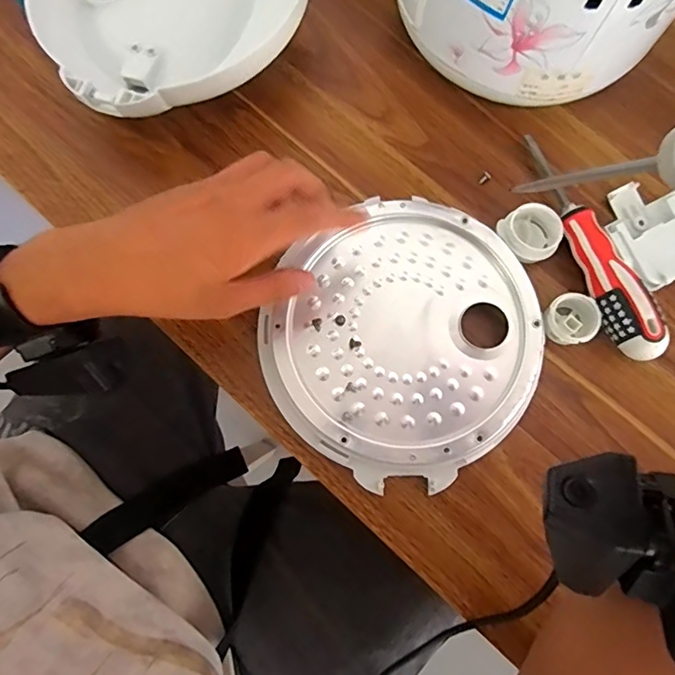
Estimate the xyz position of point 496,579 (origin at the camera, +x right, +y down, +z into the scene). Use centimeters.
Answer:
(10.4, 15.7, 32.6)

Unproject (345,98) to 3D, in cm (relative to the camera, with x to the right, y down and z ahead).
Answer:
(0.6, -19.1, 40.0)

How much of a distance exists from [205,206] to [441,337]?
0.18 meters

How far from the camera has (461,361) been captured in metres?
0.35

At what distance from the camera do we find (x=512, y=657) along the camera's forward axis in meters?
0.30

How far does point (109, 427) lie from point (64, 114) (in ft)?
0.94

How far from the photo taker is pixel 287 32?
0.35 m

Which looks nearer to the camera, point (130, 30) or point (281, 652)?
point (130, 30)

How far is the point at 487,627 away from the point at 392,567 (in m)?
0.17

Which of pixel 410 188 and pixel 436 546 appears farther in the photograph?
pixel 410 188

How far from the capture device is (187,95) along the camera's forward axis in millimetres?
342

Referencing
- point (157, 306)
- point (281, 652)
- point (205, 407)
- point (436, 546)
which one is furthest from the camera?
point (205, 407)

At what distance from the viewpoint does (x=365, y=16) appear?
41.9cm

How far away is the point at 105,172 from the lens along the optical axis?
0.39m

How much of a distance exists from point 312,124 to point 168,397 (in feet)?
1.01

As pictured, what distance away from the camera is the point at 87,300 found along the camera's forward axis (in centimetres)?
26.1

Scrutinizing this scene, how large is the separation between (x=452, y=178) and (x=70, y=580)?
0.39 metres

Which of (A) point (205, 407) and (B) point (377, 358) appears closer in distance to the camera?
(B) point (377, 358)

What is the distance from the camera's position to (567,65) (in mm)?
331

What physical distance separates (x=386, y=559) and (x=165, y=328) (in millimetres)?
310

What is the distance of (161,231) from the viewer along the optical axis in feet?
0.87

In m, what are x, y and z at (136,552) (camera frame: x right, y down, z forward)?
(-0.169, 0.182, 0.424)

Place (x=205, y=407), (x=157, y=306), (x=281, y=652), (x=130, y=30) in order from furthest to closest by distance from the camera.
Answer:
1. (x=205, y=407)
2. (x=281, y=652)
3. (x=130, y=30)
4. (x=157, y=306)
